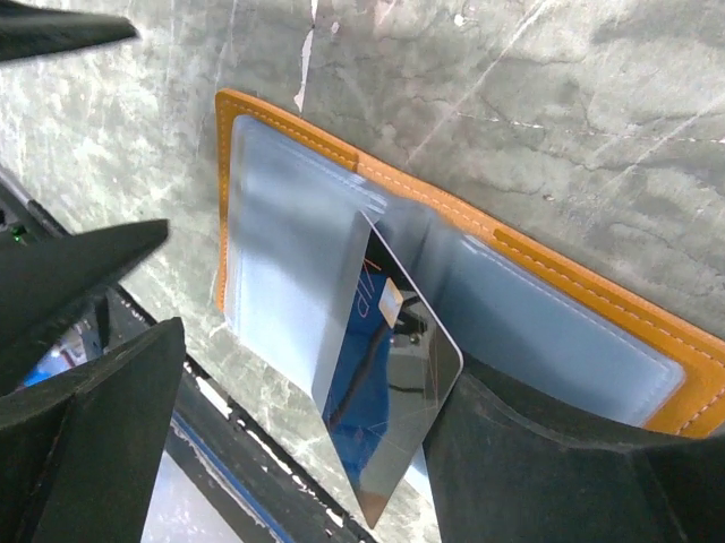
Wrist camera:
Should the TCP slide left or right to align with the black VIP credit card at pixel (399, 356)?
Right, no doubt.
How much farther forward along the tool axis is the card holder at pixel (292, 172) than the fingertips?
Roughly 42 millimeters ahead of the tips.
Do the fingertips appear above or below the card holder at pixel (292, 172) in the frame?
In the frame, the fingertips are below the card holder at pixel (292, 172).
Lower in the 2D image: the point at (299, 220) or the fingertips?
The fingertips are lower in the 2D image.
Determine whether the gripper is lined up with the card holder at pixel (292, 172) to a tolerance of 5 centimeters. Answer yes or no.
yes
